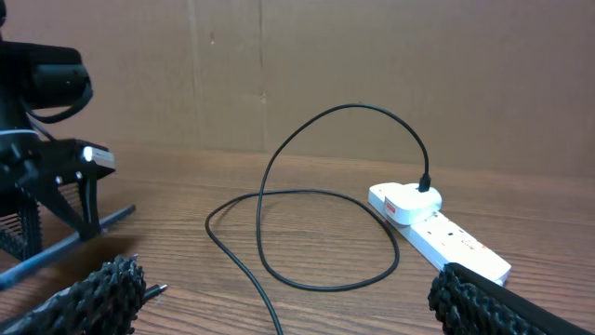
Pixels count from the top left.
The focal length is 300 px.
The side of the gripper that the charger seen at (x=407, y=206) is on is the right.
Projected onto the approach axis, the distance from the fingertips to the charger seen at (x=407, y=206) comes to 25 centimeters.
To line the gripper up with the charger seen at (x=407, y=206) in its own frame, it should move 14 centimeters right and 13 centimeters down.
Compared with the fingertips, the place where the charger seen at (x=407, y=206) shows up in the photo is higher.
